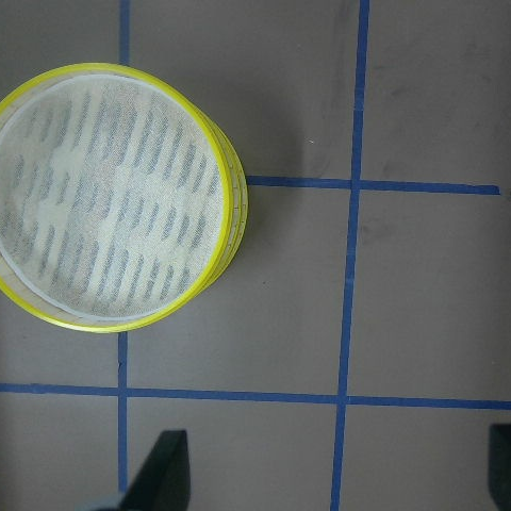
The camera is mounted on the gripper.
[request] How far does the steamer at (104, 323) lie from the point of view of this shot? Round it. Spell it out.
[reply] forty-two centimetres
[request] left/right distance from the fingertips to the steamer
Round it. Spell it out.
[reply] left eighteen centimetres
